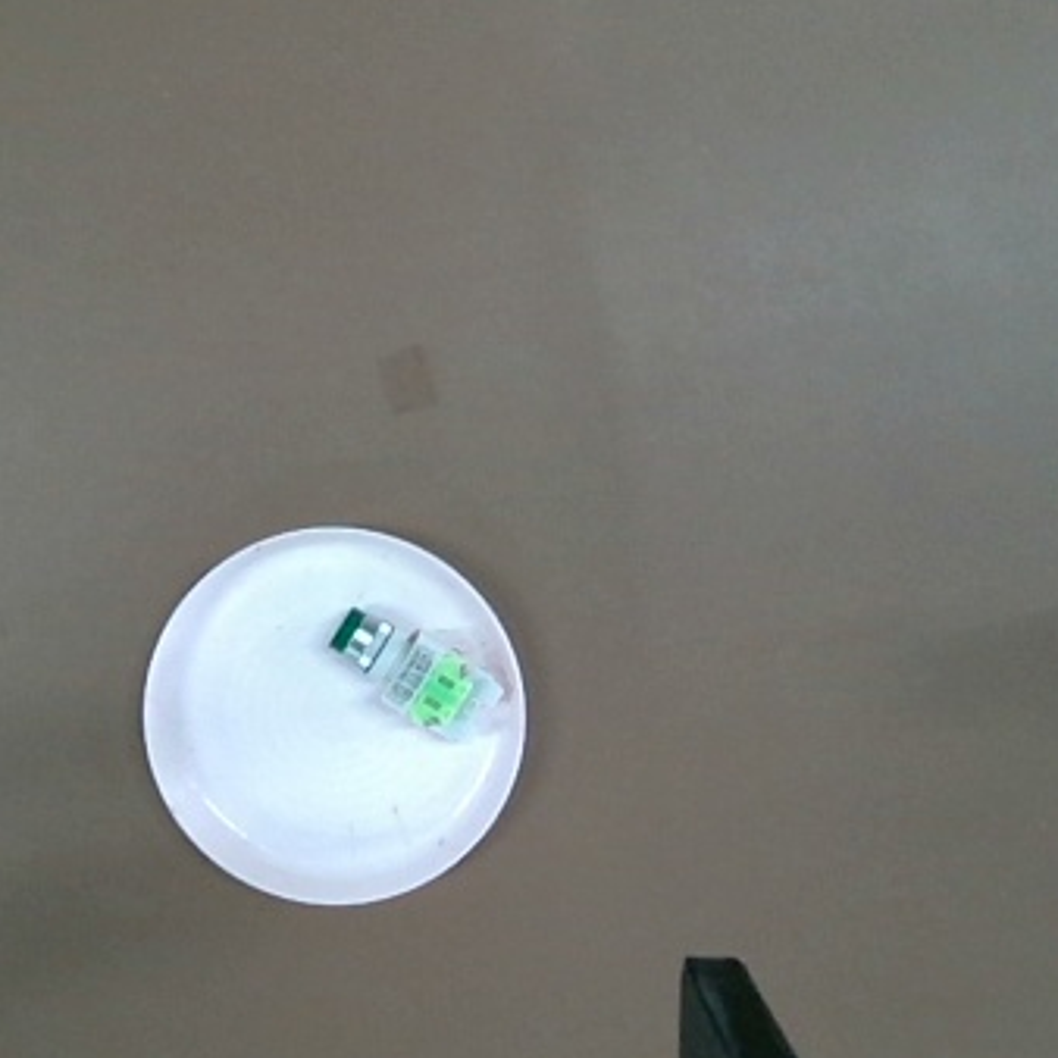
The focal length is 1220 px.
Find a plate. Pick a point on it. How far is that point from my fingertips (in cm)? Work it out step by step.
Where the fingertips would meet: pixel (331, 988), depth ~ 16.4 cm
Plate: pixel (289, 802), depth ~ 60.7 cm
Ahead = object depth - fingertip depth = 60.7 - 16.4 = 44.3 cm
Right of the fingertips ~ -4.8 cm
Down from the fingertips ~ 7.4 cm
Distance = sqrt(ahead**2 + right**2 + down**2) = sqrt(44.3**2 + (-4.8)**2 + 7.4**2) = 45.2 cm
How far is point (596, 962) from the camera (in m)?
0.607
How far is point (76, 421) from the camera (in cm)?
60.3
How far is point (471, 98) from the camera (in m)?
0.590
